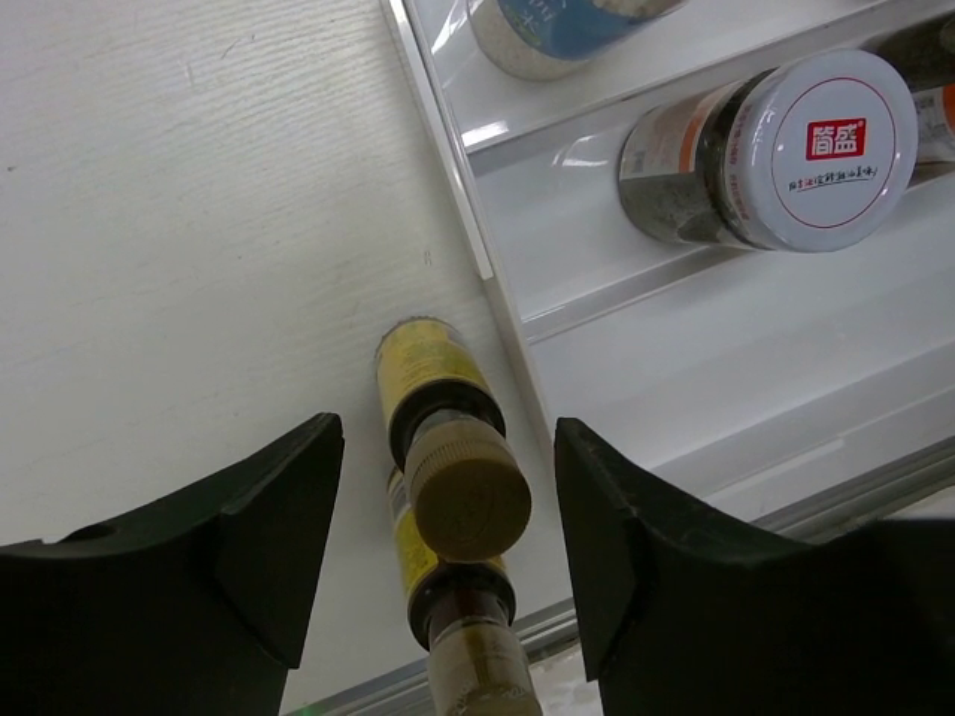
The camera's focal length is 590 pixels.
1. Tell me if the bottle at (794, 157) would slide into a 3 cm opening without touching the sides.
A: Yes B: No
B
2. Depth to the bottle at (794, 157), please.
A: 8.8 cm B: 12.5 cm C: 17.8 cm D: 25.3 cm
C
